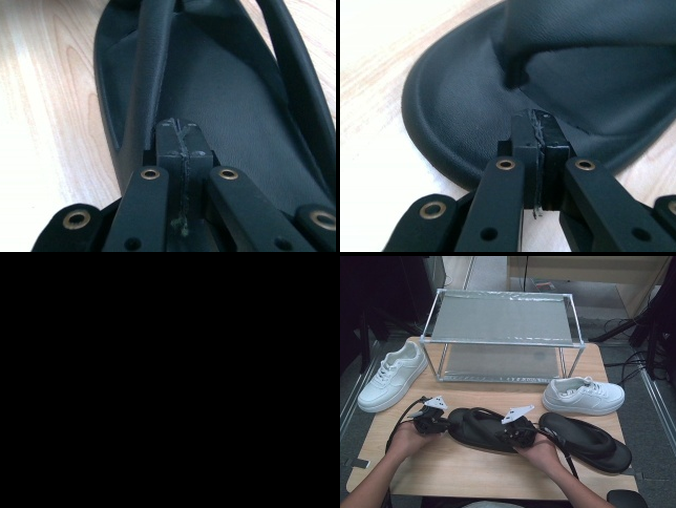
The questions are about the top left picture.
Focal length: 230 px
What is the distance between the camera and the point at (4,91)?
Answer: 18.3 cm
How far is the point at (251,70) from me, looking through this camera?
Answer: 16.2 cm
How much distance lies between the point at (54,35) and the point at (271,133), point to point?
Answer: 19.9 cm
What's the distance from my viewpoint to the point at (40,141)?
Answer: 15.9 cm
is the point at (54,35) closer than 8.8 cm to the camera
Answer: no
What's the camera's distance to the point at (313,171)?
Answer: 11.0 cm
